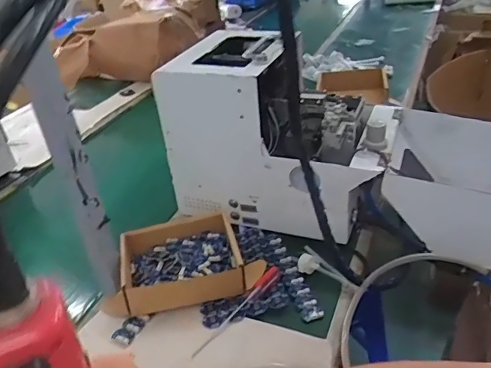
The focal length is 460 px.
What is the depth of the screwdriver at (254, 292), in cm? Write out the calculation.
Edges: (191, 356), (278, 268)
Physical size parallel to the image plane ≈ 16.5 cm
Size in pixels = √((278 - 191)² + (356 - 268)²) = 124 px
Distance = focal length · physical size / size in pixels = 460 · 16.5 / 124 = 61.2 cm
